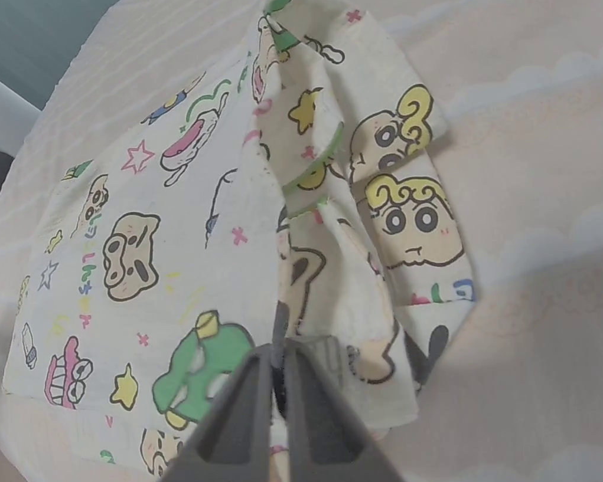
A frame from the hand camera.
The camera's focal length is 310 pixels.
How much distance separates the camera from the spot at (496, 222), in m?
0.109 meters

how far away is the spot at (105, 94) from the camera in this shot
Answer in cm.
38.1 centimeters

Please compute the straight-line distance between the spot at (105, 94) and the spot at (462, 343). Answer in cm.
52.4 centimeters

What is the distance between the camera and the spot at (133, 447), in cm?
12.9 centimeters

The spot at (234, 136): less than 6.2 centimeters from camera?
no

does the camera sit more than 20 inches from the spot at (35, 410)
no

